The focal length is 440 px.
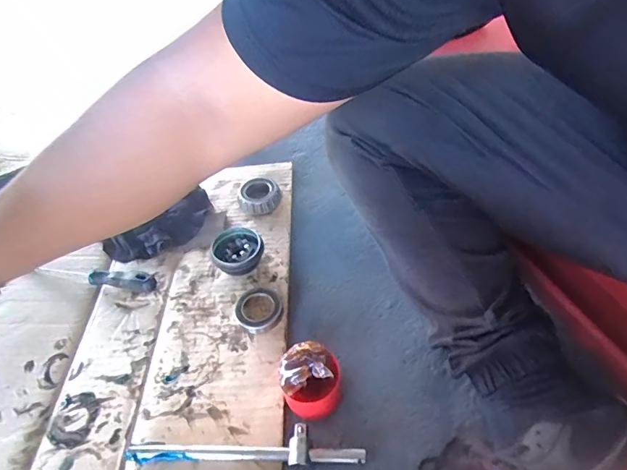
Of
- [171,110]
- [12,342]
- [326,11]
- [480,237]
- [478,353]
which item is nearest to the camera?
[326,11]

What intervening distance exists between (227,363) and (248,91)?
13.77 inches

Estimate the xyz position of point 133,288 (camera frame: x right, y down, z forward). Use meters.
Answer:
(-0.250, 0.074, 0.610)

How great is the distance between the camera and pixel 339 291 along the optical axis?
0.58 metres

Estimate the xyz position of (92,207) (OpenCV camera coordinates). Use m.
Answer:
(-0.171, -0.021, 0.338)

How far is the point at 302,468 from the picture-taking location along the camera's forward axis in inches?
17.51

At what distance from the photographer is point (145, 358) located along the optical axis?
54.6cm

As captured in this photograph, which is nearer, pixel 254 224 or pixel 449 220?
pixel 449 220

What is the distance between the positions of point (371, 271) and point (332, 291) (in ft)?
0.20

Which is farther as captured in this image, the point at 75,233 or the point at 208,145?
the point at 75,233

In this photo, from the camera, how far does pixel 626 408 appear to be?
38.4cm

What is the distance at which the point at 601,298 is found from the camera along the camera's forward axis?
468mm

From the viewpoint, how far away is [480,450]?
40.7 centimetres

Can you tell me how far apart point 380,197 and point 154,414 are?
349mm

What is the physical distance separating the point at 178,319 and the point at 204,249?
115mm

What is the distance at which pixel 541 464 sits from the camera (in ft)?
1.18

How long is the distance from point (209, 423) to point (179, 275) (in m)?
0.22

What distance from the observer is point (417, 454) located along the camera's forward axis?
0.45 m

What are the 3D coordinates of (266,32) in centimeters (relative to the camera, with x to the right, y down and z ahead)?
(-2.7, -11.6, 24.7)

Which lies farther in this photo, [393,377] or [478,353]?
[393,377]

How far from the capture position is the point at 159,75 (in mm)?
298

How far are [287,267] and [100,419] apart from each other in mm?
285

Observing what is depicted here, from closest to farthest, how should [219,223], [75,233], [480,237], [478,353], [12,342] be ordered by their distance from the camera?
1. [75,233]
2. [478,353]
3. [480,237]
4. [12,342]
5. [219,223]
